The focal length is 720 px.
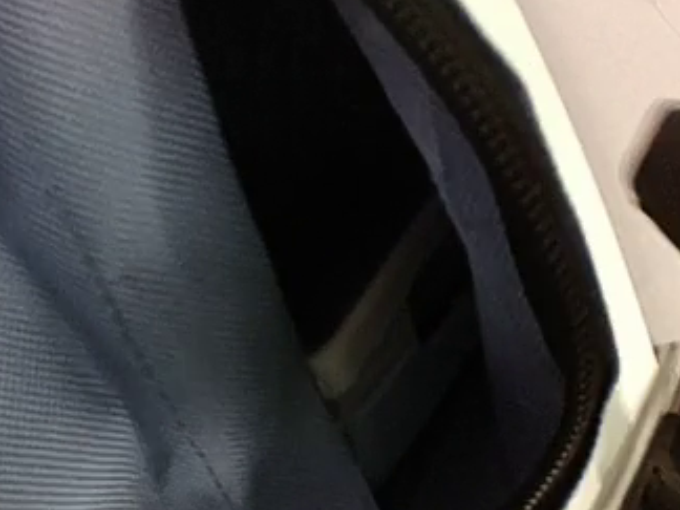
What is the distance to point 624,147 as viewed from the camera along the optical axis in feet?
1.980

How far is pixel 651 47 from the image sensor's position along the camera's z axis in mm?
564

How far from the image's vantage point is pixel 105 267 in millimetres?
91

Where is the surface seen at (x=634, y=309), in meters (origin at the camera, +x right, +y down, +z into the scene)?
(0.266, 0.046, 0.607)

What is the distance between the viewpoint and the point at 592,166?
2.044 ft

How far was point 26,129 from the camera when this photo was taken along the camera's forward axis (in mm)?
82

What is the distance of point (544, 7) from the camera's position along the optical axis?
59.9 cm

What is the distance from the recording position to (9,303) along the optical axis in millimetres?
86

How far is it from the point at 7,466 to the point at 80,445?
0.012 meters

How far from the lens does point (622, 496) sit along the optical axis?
18.97 inches

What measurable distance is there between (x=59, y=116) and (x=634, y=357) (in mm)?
586

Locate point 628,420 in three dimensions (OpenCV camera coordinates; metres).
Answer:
(0.238, 0.131, 0.542)
